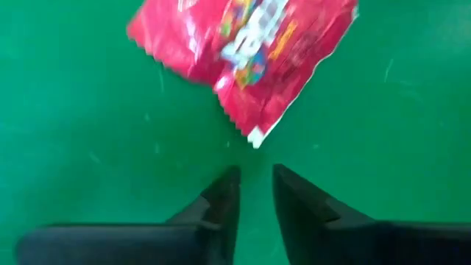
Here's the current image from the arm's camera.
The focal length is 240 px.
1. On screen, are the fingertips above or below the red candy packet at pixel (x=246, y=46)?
Below
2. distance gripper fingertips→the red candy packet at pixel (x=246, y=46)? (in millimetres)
Roughly 57mm
